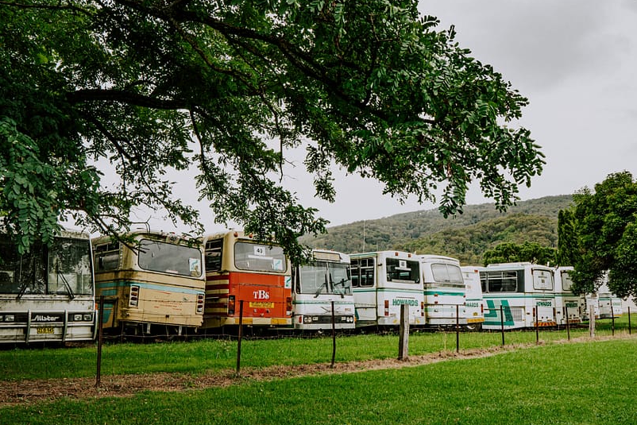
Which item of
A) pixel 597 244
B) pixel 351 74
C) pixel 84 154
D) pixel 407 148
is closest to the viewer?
pixel 407 148

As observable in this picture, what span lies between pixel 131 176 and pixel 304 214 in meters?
3.34

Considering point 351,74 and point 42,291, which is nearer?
point 351,74

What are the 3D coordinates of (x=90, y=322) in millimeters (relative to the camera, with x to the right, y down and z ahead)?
(-5817, 2822, 14409)

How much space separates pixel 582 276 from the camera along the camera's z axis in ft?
84.9

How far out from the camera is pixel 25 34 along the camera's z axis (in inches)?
394

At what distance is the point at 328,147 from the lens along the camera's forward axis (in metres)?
9.53

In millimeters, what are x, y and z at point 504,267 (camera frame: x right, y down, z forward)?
(8693, 2571, 27347)

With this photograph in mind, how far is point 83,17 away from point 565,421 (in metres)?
9.98

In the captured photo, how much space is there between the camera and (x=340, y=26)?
563 centimetres

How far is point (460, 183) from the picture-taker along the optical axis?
225 inches

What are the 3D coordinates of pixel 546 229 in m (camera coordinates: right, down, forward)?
(27.63, 2.15, 71.46)

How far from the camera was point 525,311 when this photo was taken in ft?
86.7

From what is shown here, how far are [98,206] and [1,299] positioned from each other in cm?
790

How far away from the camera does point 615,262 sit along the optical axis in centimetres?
2482

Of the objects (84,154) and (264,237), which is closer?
(84,154)

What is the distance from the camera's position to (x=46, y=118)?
273 inches

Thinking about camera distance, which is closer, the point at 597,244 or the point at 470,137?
the point at 470,137

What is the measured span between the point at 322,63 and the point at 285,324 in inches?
505

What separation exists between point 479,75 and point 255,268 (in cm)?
1281

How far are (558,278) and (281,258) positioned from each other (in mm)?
15868

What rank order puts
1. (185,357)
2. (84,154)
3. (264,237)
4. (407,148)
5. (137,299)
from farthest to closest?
1. (137,299)
2. (185,357)
3. (264,237)
4. (84,154)
5. (407,148)

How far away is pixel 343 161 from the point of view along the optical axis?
31.0ft
